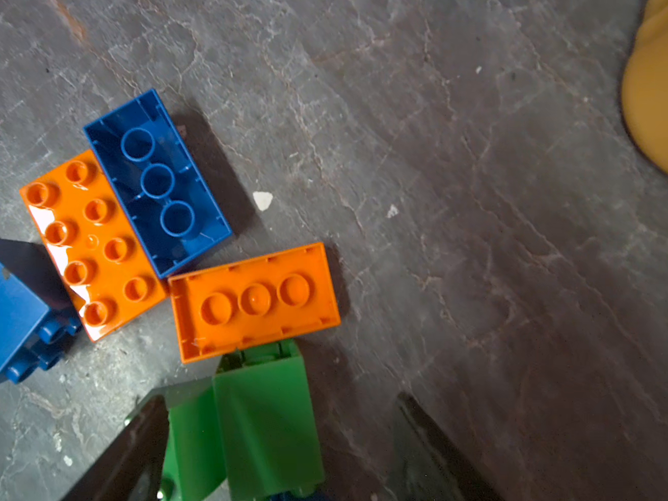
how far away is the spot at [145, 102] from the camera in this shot About 12.4 cm.
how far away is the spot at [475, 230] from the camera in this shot About 17.1 cm.
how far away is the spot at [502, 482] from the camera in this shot About 16.7 cm.
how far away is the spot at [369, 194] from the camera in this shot About 16.2 cm.
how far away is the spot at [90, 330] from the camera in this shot About 11.6 cm.
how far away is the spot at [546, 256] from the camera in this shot About 17.8 cm.
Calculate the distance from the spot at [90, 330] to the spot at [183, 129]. I get 8.8 cm.
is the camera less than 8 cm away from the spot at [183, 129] Nope.
